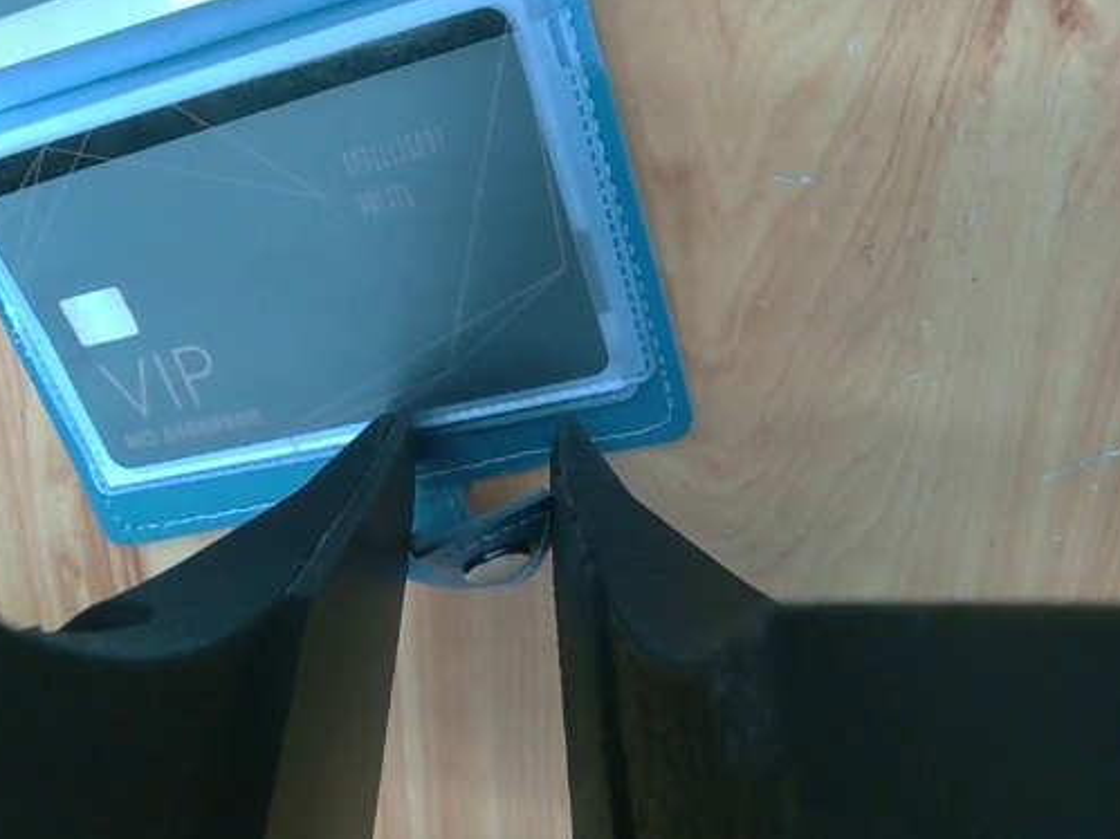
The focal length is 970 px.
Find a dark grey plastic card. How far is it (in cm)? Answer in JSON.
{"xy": [288, 245], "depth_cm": 13.8}
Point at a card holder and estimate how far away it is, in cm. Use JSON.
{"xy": [288, 180], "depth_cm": 13.4}
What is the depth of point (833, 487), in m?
0.150
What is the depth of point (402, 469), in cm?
12.9
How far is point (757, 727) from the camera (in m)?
0.034
